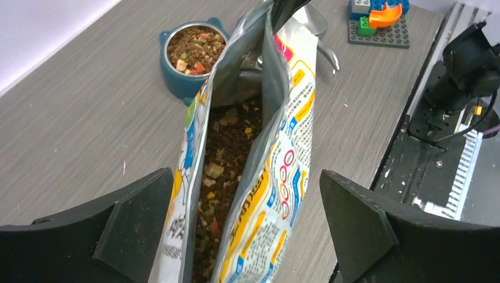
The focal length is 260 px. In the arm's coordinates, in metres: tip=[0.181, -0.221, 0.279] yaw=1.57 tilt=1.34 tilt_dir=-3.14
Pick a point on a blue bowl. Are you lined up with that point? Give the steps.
Blue bowl: at (176, 79)
Spot straight below the gripper: (254, 233)
Error right in the image ≈ -0.135 m
Error up in the image ≈ 0.258 m
Image right, in the arm's axes = (cos(yaw), sin(yaw)) = (cos(1.57), sin(1.57)) = (0.001, 1.000)
Image up, in the arm's axes = (-sin(yaw), cos(yaw)) = (-1.000, 0.001)
Move = error right × image right + error up × image up = -0.135 × (0.001, 1.000) + 0.258 × (-1.000, 0.001) = (-0.258, -0.135) m
Goal = tip + move = (0.181, -0.221) + (-0.258, -0.135) = (-0.077, -0.356) m
Distance to move = √((-0.258)² + (-0.135)²) = 0.291 m
Lined up (within 0.02 m)? 0.291 ≥ 0.02, so no
